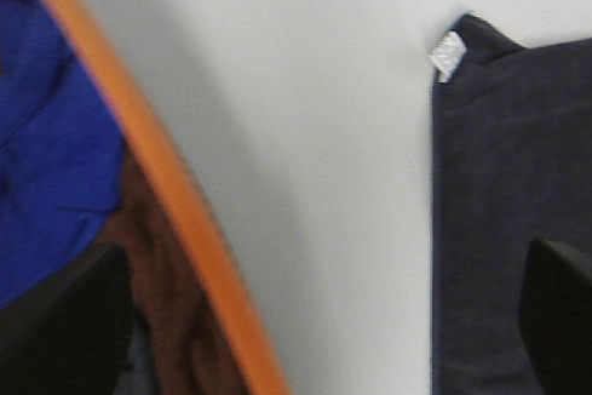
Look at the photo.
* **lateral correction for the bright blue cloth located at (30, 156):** left
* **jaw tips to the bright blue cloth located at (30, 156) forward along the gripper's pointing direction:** 234 mm
